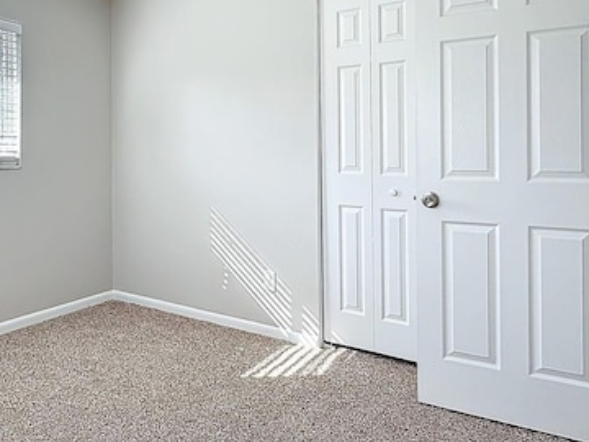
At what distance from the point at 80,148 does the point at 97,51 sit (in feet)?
2.55

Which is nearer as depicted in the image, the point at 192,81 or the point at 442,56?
the point at 442,56

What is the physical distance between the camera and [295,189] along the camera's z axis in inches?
127

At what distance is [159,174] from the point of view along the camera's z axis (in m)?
3.77

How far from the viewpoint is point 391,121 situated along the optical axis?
9.59 feet

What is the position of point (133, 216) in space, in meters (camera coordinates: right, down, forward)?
(-1.29, -0.03, 3.92)

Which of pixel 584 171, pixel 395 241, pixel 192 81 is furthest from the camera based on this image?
pixel 192 81

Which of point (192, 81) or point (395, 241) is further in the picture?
point (192, 81)

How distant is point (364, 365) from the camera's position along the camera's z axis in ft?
9.71

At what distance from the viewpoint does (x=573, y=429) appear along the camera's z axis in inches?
88.3

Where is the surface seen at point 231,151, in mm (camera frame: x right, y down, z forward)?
(-442, -481, 3441)

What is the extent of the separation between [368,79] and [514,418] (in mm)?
1821

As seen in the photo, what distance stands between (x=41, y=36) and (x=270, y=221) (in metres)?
2.06

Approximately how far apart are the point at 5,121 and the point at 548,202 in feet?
10.3

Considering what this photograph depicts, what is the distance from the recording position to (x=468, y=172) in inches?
91.9

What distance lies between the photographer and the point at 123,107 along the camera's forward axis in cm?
387

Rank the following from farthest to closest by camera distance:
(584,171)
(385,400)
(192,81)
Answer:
(192,81) > (385,400) > (584,171)

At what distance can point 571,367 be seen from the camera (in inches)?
88.0

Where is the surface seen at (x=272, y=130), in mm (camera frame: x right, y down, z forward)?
(-154, -592, 3267)

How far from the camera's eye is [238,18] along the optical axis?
330 cm

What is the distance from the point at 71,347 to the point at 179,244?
1.04 meters

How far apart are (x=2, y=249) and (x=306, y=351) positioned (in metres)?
2.08

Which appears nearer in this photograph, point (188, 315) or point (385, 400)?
point (385, 400)
